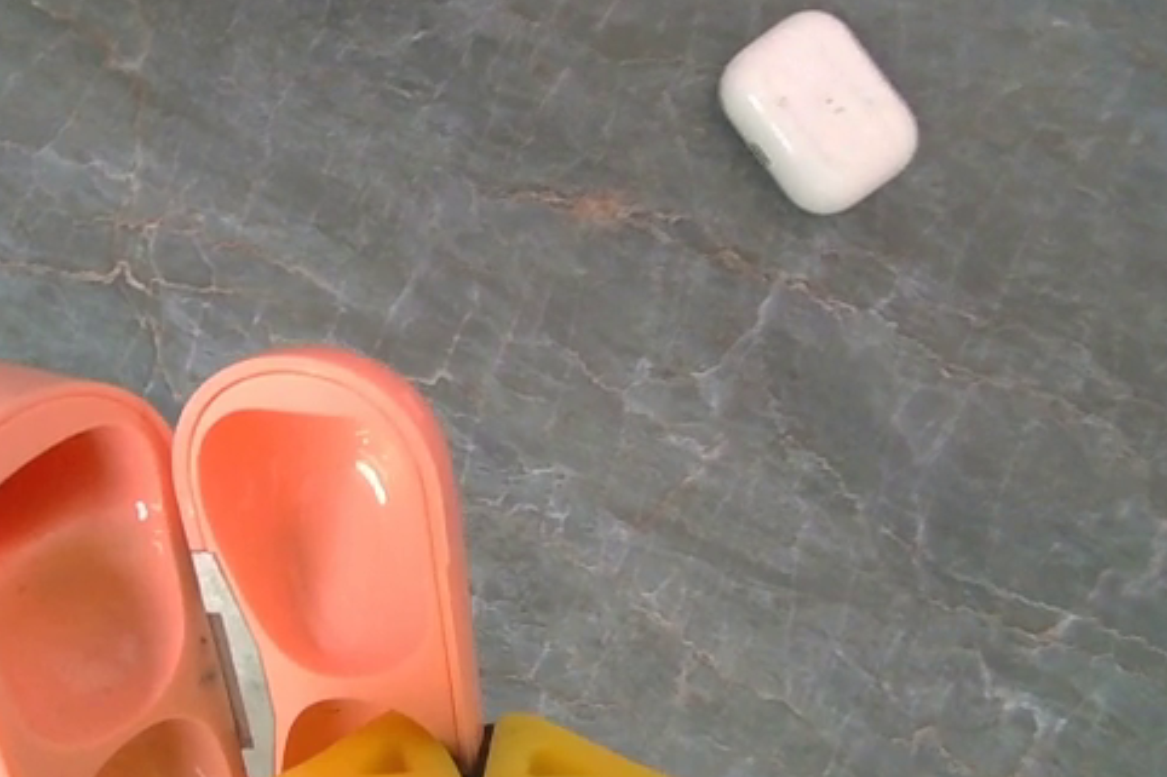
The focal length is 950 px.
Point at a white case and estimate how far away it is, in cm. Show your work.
Position in the image: (819, 110)
Opposite edges: (760, 35), (875, 188)
Span in pixels = √((875 - 760)² + (188 - 35)²) = 191 px
True span ≈ 5.9 cm
Depth = focal length × true span / span in pixels = 950 × 5.9 / 191 = 29.3 cm
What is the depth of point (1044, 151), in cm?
30.7
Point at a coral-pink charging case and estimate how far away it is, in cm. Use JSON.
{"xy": [134, 611], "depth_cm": 8.4}
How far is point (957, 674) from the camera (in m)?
0.29
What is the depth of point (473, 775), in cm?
7.9
